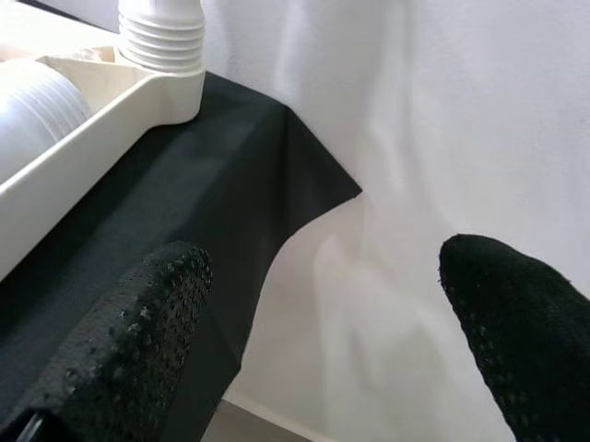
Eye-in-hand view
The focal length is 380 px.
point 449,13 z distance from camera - 0.251 m
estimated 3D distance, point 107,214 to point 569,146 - 0.327 m
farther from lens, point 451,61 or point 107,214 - point 451,61
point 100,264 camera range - 0.194 m
